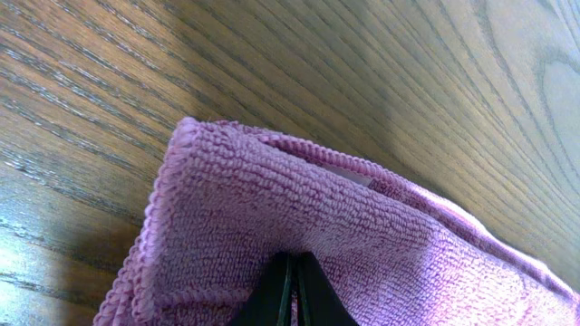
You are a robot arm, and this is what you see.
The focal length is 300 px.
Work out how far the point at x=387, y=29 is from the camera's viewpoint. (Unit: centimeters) 12.1 centimeters.
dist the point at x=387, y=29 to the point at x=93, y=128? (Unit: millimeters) 111 millimeters.
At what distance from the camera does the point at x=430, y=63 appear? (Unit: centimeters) 13.5 centimeters.
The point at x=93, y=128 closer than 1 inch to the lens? No.
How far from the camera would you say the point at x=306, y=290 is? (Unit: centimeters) 6.8 centimeters.
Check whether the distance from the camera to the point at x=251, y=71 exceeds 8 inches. No.
